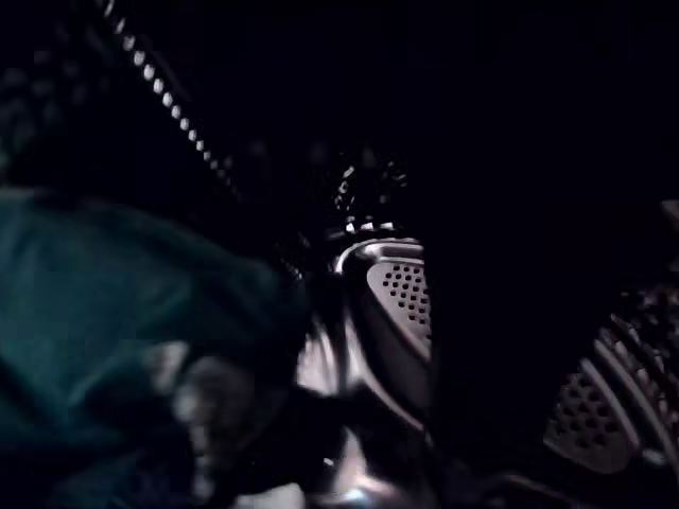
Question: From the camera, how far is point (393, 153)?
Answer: Roughly 7.3 cm from the viewpoint.

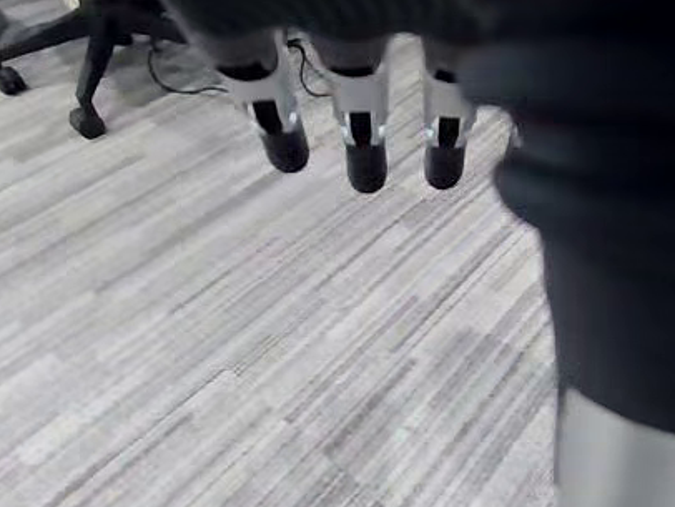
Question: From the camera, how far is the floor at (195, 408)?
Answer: Roughly 69.8 cm from the viewpoint.

